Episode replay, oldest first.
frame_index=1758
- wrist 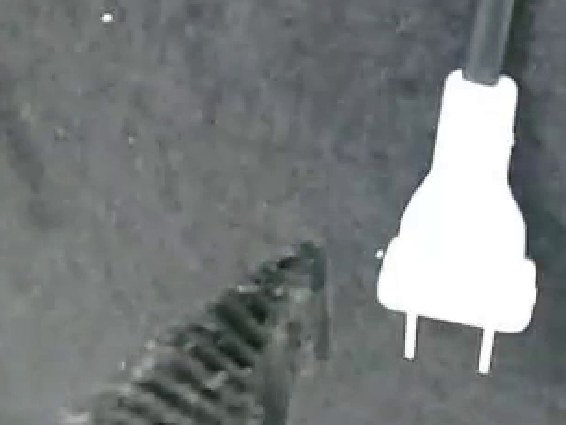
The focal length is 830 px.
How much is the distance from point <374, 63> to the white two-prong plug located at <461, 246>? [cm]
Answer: 2.9 centimetres
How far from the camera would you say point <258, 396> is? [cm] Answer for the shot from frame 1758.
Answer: 10.0 centimetres
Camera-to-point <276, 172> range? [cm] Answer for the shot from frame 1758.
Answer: 13.5 centimetres
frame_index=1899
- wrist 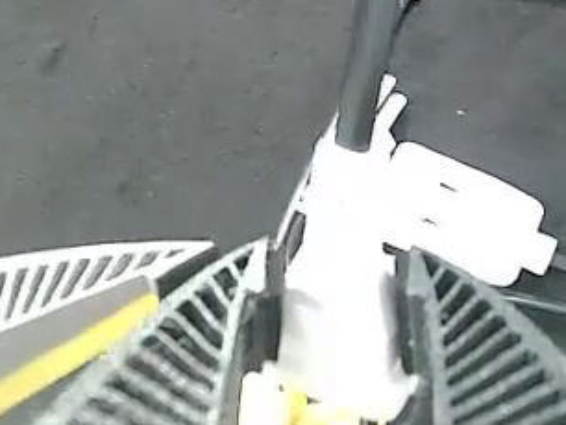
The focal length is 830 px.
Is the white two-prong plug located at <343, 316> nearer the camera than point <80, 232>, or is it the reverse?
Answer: the white two-prong plug located at <343, 316>
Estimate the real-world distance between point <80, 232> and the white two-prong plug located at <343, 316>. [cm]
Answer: 19.2 centimetres
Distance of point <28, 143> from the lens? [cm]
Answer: 31.5 centimetres
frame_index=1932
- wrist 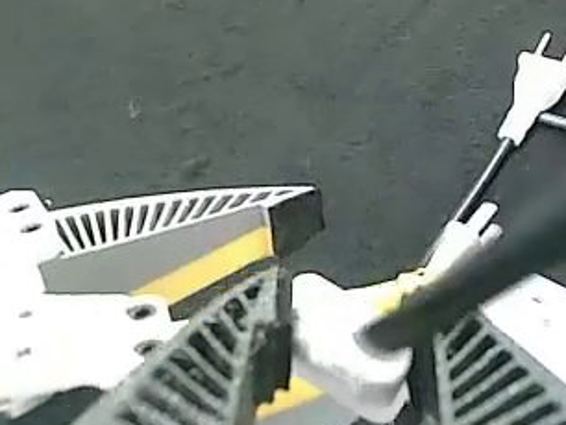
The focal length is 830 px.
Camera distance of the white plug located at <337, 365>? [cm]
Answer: 12.2 centimetres
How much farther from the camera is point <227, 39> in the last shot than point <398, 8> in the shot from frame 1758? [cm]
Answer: 27.0 centimetres
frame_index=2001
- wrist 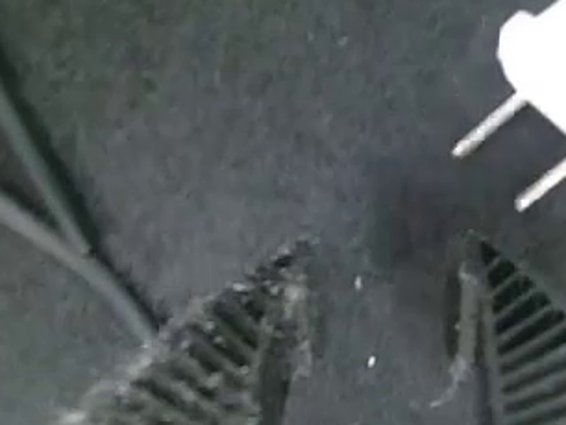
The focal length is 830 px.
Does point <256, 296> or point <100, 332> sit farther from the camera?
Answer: point <100, 332>
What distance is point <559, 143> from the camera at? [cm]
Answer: 11.7 centimetres
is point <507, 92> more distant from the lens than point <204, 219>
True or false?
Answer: false
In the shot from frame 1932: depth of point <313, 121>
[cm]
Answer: 34.7 centimetres
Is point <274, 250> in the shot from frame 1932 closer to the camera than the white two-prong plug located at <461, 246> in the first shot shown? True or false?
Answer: false
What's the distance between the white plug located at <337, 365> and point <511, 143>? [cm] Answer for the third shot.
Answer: 21.3 centimetres
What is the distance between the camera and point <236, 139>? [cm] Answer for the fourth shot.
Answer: 12.6 centimetres
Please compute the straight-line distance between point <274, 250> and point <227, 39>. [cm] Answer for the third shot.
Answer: 16.1 centimetres
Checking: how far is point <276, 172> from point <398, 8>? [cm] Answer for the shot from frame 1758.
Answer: 3.7 centimetres
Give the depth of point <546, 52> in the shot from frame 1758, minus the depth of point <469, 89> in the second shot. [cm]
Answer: -16.8 centimetres
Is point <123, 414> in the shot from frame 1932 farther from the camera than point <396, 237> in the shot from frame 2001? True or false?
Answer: false
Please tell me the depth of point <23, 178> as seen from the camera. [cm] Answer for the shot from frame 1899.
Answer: 31.1 centimetres
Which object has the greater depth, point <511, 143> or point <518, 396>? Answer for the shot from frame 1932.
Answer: point <511, 143>
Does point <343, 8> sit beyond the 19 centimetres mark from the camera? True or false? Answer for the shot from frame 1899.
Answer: true
